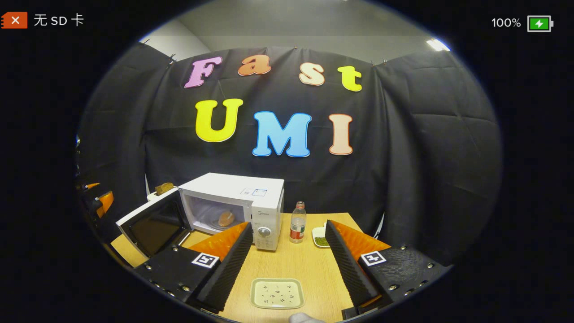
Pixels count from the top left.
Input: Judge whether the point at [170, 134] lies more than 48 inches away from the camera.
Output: no
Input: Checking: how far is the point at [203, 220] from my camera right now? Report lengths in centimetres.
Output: About 50.8 centimetres from the camera.
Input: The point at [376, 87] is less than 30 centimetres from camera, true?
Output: no
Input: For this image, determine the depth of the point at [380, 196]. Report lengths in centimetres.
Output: Approximately 89.1 centimetres.
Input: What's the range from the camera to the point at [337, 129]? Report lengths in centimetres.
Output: Maybe 86.6 centimetres.
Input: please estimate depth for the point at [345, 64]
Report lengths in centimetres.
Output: Approximately 79.4 centimetres.
